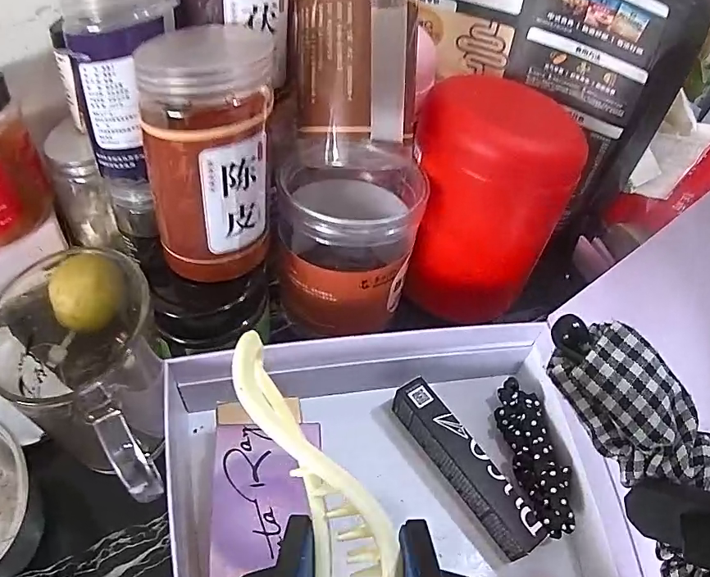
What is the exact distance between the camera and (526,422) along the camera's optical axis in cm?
27.9

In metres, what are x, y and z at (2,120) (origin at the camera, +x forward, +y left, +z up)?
(0.241, 0.209, 0.116)

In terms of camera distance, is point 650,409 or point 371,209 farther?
point 371,209

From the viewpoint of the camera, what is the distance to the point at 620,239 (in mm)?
364

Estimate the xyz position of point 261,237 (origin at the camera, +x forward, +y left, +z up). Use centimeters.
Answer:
(25.3, 4.7, 2.7)

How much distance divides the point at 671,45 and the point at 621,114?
68mm

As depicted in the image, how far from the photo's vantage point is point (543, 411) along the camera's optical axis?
0.290 m

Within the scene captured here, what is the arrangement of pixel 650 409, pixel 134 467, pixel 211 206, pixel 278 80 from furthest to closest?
1. pixel 278 80
2. pixel 211 206
3. pixel 134 467
4. pixel 650 409

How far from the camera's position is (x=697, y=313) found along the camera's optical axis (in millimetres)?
211

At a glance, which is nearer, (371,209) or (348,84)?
(348,84)

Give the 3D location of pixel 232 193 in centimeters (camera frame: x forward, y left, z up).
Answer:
(21.7, 5.3, 4.4)

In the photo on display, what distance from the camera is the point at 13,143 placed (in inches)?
9.98

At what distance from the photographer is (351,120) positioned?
0.226 metres

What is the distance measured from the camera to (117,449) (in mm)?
184

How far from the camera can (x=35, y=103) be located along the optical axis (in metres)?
0.287

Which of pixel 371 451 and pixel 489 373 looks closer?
pixel 371 451

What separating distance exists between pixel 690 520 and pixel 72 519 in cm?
29.6

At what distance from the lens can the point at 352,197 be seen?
10.04 inches

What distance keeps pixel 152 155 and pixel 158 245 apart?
0.264 ft

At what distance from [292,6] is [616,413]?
23.0 centimetres

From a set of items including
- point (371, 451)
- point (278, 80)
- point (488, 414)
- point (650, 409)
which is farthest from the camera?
point (488, 414)

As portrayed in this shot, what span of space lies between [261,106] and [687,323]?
0.734 ft

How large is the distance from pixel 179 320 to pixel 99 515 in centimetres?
12.4
